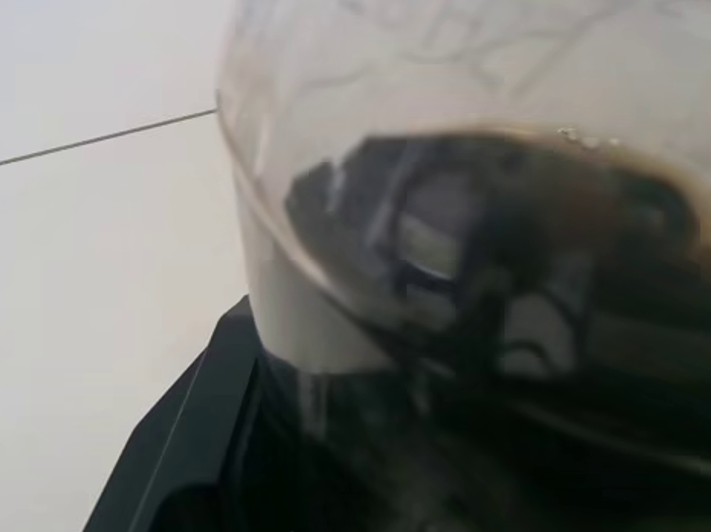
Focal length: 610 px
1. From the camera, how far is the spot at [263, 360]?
Looks like 7.5 cm.
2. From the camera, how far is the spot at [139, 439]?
Looks like 6.8 cm.
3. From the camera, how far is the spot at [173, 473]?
Looks like 6.5 cm.
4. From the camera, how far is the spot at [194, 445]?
Looks like 6.6 cm.
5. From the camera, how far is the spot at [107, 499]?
Looks like 6.5 cm.
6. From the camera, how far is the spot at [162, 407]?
Looks like 7.0 cm.
